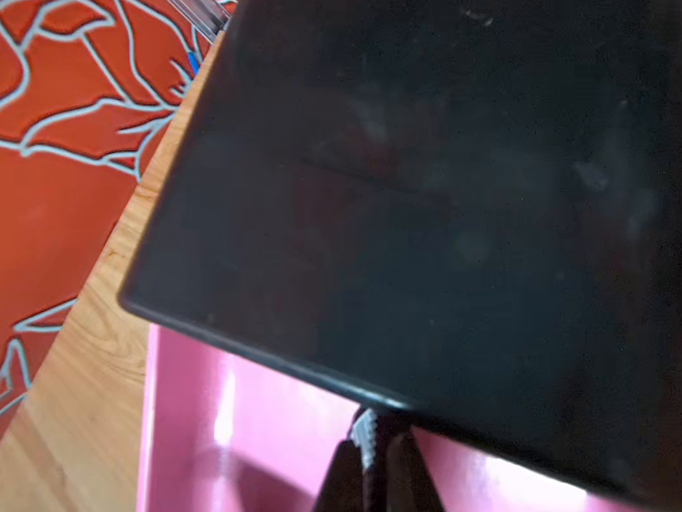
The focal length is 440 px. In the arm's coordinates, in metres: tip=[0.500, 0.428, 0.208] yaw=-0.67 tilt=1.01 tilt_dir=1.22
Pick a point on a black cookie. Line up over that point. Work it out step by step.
Black cookie: at (369, 429)
Where the gripper would land: (377, 463)
Offset right in the picture ≈ -0.002 m
Offset up in the picture ≈ 0.006 m
Picture right, in the arm's axes = (cos(yaw), sin(yaw)) = (cos(-0.67), sin(-0.67)) = (0.784, -0.621)
Picture up, in the arm's axes = (-sin(yaw), cos(yaw)) = (0.621, 0.784)
Move = offset right * picture right + offset up * picture up = -0.002 * (0.784, -0.621) + 0.006 * (0.621, 0.784) = (0.002, 0.006) m
Target = tip + move = (0.500, 0.428) + (0.002, 0.006) = (0.502, 0.434) m
Distance to move = sqrt(0.002^2 + 0.006^2) = 0.006 m
Lined up already (within 0.02 m)? 0.006 < 0.02, so yes
